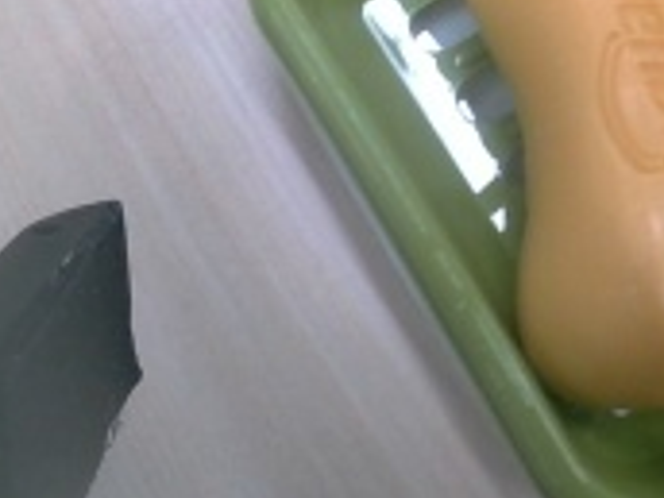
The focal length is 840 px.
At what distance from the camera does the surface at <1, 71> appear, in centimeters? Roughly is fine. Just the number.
19
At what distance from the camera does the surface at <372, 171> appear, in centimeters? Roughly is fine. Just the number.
14
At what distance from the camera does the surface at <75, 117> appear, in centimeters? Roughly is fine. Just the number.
18
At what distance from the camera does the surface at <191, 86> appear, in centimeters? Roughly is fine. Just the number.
18
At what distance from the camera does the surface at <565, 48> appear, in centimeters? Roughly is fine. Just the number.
13
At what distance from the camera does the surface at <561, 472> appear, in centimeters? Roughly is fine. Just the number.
13
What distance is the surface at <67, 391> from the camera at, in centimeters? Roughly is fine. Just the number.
8
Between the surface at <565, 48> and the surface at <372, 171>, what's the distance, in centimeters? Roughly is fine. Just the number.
4
